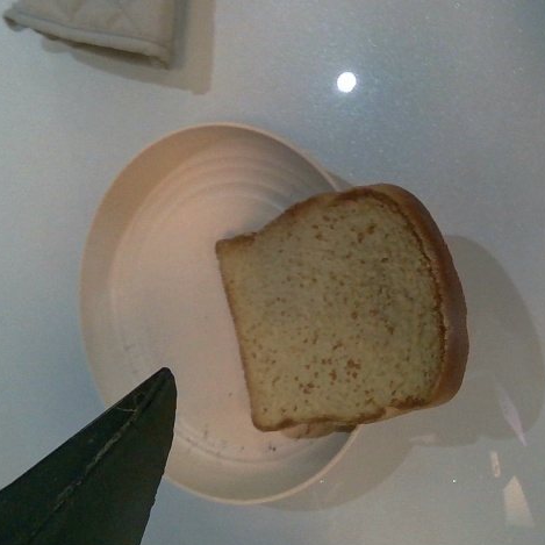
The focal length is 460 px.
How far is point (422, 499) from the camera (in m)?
0.26
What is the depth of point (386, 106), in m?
0.26
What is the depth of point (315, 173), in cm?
24.4
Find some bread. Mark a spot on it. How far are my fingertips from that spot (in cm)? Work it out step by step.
Where the fingertips would meet: pixel (364, 388), depth ≈ 10.0 cm
Bread: pixel (344, 291), depth ≈ 21.2 cm
Ahead = object depth − fingertip depth = 21.2 − 10.0 = 11.2 cm
Right of the fingertips ≈ 0.0 cm
Down from the fingertips ≈ -1.9 cm
Distance = √(ahead² + right² + down²) = √(11.2² + 0.0² + (-1.9)²) = 11.4 cm
